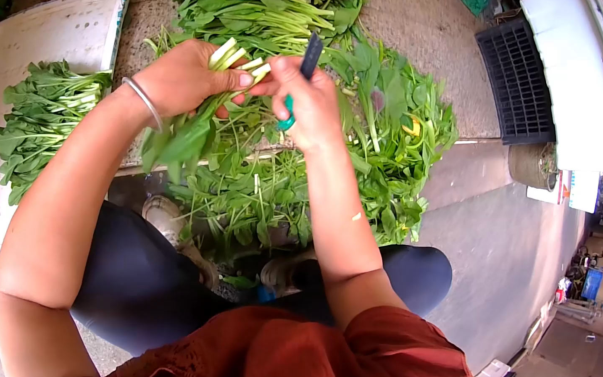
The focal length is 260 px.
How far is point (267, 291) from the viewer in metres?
0.712

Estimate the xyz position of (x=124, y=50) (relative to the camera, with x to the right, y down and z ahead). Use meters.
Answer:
(-0.341, -0.274, 0.365)

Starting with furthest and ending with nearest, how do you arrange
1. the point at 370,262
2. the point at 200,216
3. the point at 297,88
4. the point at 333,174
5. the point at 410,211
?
the point at 410,211, the point at 200,216, the point at 370,262, the point at 333,174, the point at 297,88

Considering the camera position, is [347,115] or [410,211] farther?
[410,211]

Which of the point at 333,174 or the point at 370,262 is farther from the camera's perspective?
the point at 370,262

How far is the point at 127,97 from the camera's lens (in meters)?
0.149

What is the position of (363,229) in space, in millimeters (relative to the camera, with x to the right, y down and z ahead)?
(79, 52, 321)

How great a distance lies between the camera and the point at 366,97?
1.730 ft

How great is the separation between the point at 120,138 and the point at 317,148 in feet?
0.648

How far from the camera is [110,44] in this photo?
324mm

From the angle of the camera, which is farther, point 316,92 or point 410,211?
point 410,211

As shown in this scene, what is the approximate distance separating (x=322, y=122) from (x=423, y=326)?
23.4 centimetres

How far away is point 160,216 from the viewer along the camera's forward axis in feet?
1.619

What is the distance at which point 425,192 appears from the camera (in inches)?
32.71

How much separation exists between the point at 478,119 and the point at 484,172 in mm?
323

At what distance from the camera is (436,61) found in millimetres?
642

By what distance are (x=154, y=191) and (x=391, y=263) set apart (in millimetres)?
531

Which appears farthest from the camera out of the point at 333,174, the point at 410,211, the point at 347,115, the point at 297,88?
the point at 410,211

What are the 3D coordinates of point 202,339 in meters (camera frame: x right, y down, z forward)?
(-0.099, 0.160, 0.223)

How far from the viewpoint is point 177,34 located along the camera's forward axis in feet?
1.307

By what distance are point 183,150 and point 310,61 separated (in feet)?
0.523

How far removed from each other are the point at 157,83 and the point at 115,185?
0.469m

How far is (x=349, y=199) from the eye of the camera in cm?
30.8
